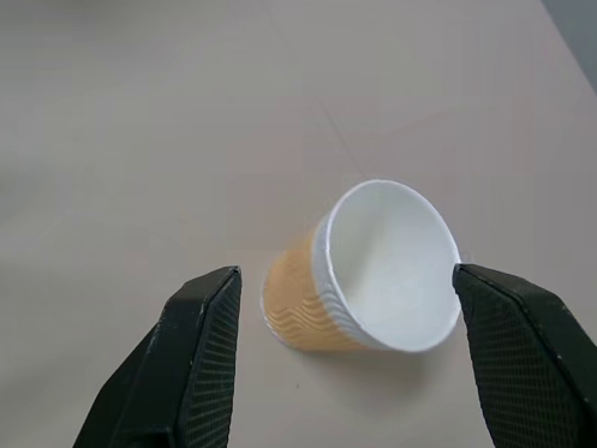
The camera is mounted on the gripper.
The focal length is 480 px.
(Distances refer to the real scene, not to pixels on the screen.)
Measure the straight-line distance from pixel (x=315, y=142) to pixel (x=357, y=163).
The distance is about 3.6 cm.
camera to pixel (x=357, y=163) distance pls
I'd estimate 33.8 cm.
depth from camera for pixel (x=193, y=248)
Approximately 25.1 cm.
